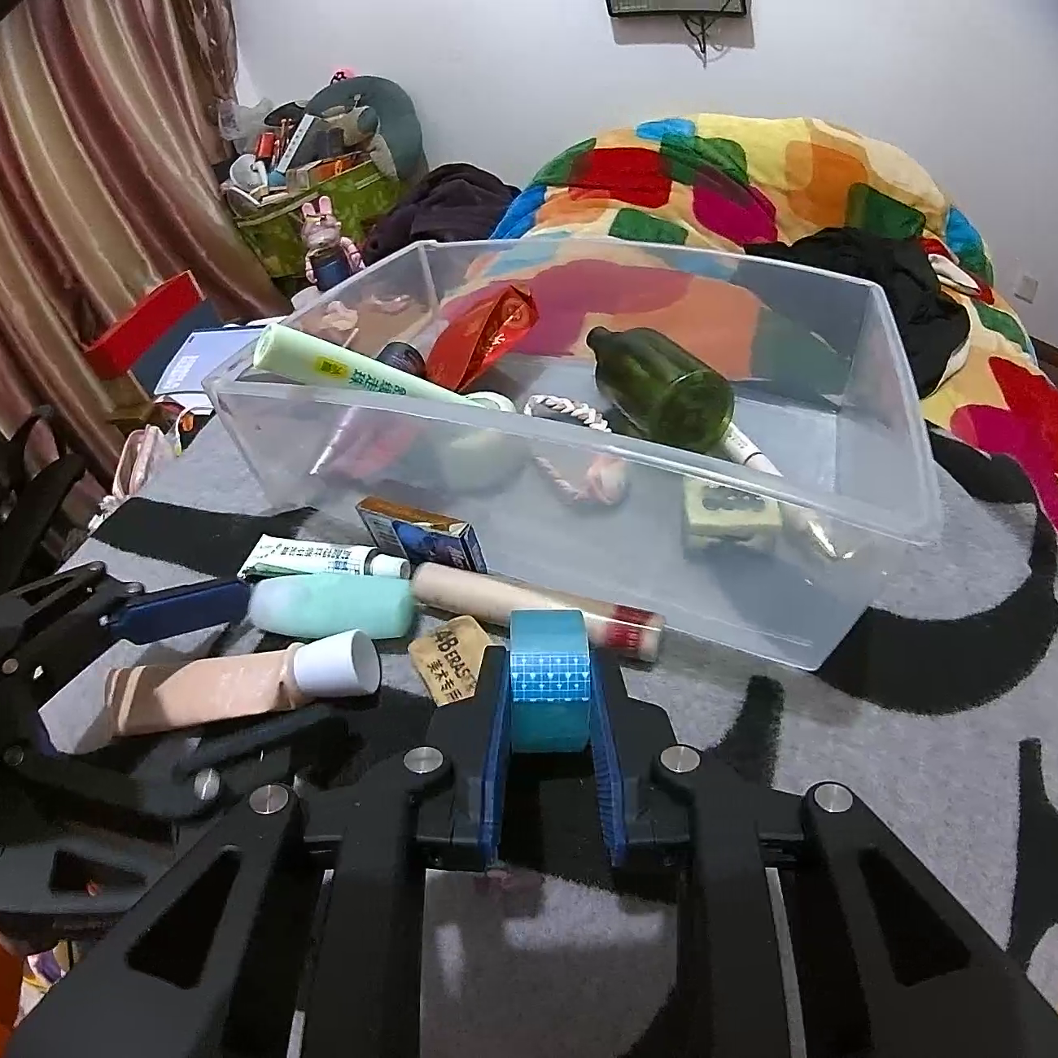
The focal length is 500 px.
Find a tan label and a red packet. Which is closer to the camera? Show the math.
Tan label: pixel (446, 655), depth ≈ 14.6 cm
Red packet: pixel (473, 343), depth ≈ 22.6 cm
Depths: 14.6 < 22.6
Closer to the camera: tan label
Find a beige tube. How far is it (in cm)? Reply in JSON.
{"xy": [627, 630], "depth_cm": 14.5}
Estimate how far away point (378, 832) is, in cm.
6.0
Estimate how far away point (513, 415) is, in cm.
12.0
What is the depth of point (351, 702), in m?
0.15
